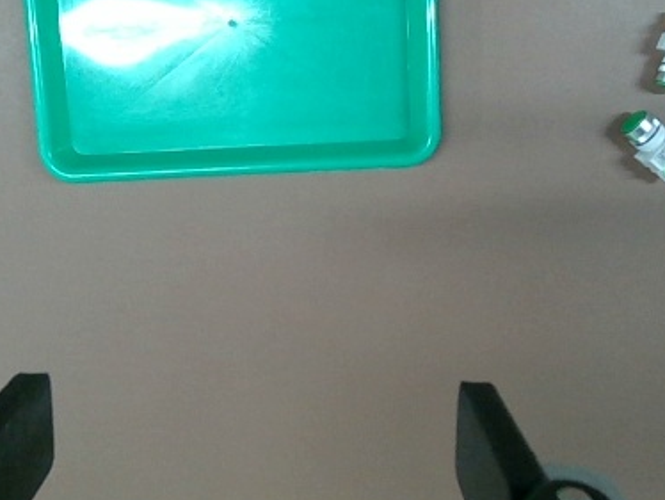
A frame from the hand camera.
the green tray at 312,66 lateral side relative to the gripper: right
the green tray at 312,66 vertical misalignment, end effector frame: up by 0.105 m
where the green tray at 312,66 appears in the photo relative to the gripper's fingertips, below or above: above
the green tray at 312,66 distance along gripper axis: 0.436 m
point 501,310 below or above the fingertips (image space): above
